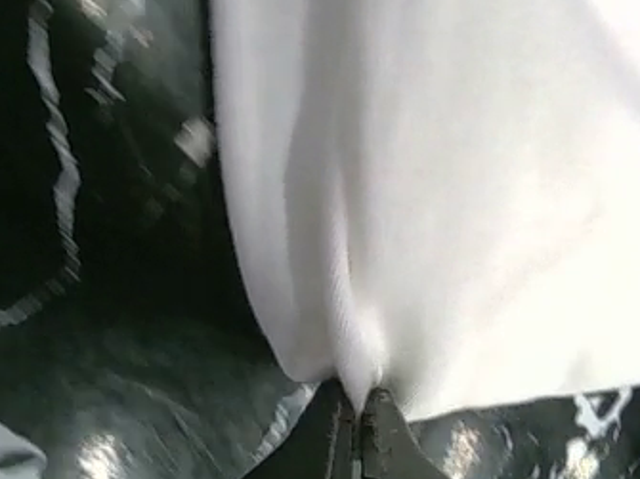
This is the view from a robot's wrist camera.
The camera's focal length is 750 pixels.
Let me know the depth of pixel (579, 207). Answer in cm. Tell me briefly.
About 16.4 cm.
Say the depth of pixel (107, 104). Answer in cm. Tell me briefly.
11.3 cm from the camera.
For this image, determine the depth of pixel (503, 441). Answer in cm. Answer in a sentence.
It's 20.0 cm away.
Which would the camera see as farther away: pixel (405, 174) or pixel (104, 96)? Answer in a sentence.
Pixel (405, 174) is the farther one.
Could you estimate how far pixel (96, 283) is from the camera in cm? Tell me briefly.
Around 12.4 cm.
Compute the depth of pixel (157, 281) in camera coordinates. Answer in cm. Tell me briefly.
Looks like 13.0 cm.
